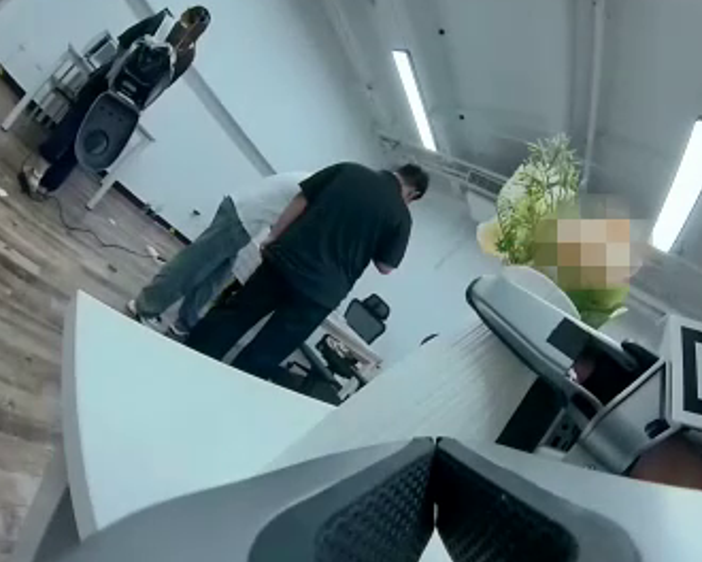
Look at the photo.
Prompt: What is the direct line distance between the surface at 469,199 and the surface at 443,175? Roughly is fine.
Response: About 0.6 meters.

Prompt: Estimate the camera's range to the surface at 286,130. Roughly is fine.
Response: About 4.0 meters.

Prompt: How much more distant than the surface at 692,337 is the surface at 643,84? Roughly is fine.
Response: About 1.5 meters.

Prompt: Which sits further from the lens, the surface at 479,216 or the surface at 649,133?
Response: The surface at 479,216.

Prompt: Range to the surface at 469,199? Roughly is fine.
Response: About 3.8 meters.

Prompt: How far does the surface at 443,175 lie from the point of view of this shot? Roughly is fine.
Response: About 4.2 meters.

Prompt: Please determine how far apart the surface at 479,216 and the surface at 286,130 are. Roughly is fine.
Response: About 2.7 meters.

